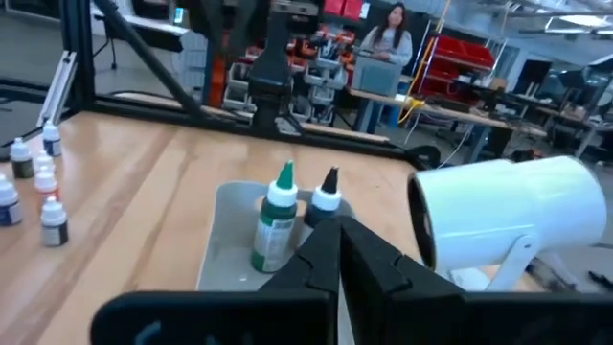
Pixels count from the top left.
* **depth of the spot at pixel (298, 103):** 2242 mm
* **the spot at pixel (474, 25) or the spot at pixel (136, 194) nearer camera:** the spot at pixel (136, 194)
* **the spot at pixel (26, 141) vs the spot at pixel (468, 248) farther:** the spot at pixel (26, 141)
